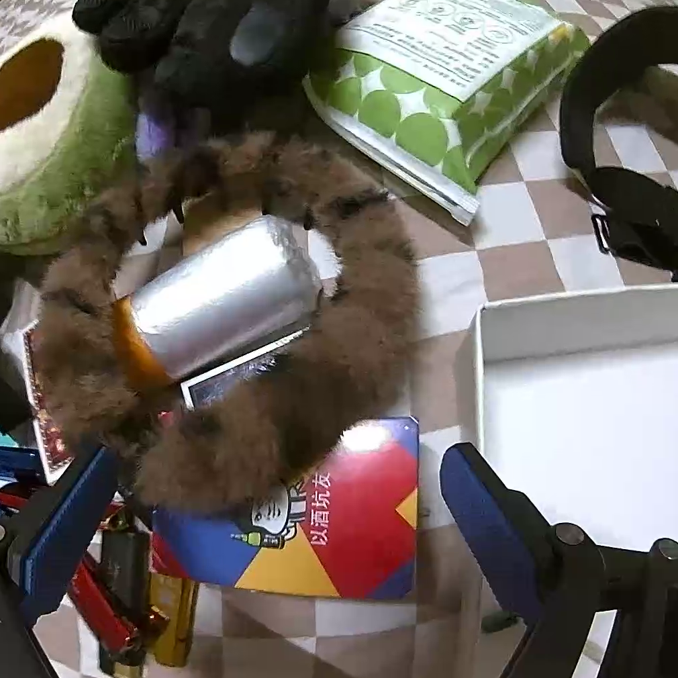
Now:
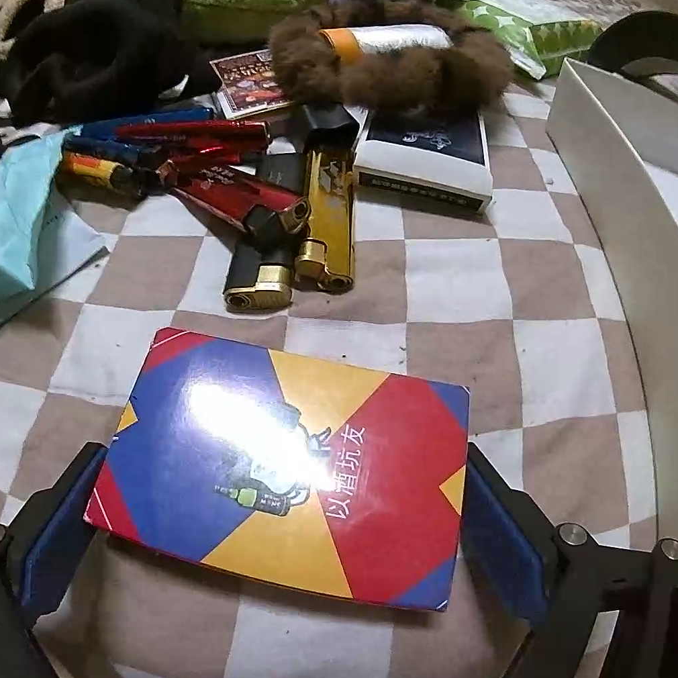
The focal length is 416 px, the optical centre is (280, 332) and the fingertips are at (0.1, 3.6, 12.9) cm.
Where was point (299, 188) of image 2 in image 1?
[135, 592]
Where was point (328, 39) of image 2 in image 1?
[111, 344]
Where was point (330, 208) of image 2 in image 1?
[162, 602]
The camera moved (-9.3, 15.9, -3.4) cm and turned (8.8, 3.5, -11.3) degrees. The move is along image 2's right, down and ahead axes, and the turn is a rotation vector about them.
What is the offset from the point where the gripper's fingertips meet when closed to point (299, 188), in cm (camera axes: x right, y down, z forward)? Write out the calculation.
Match in image 1: (135, 592)
Lens distortion: too large to triangulate
Depth by eye ~ 16.0 cm
Right of the camera ~ 0.8 cm
Down from the camera ~ -5.8 cm
Offset = (right, down, depth) - fingertips = (0.8, -5.8, 16.0) - (0.1, 3.6, 12.9) = (0.7, -9.4, 3.1) cm
If I closed now, would that point be between the fingertips? no
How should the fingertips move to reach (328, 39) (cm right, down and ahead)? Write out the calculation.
Match in image 1: (111, 344)
Lens distortion: too large to triangulate
Depth by eye ~ 18.5 cm
Right of the camera ~ 2.6 cm
Down from the camera ~ -16.0 cm
Offset = (right, down, depth) - fingertips = (2.6, -16.0, 18.5) - (0.1, 3.6, 12.9) = (2.5, -19.6, 5.6) cm
If I closed now, would that point be between the fingertips? no
